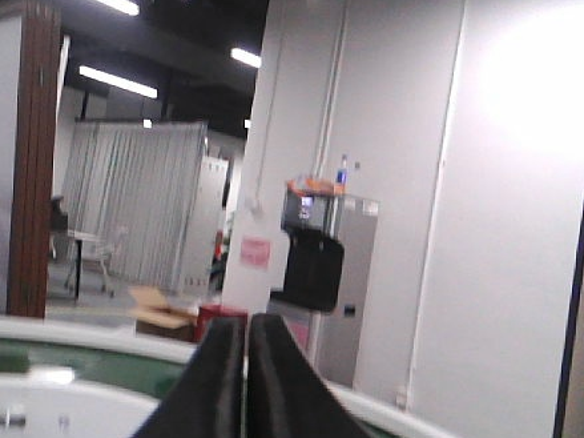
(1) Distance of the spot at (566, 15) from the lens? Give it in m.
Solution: 3.44
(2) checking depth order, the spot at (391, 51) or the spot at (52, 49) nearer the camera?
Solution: spot at (52, 49)
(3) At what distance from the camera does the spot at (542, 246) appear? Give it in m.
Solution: 3.41
